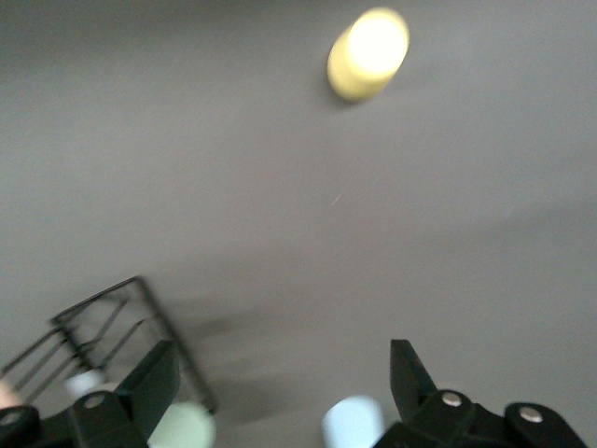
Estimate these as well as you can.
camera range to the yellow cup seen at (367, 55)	33.7 cm
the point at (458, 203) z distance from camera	46.2 cm
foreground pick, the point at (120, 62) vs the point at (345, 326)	The point at (120, 62)
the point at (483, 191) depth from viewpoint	45.9 cm
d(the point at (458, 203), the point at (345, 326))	22.1 cm
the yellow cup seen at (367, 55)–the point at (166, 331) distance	42.4 cm
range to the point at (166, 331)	49.4 cm
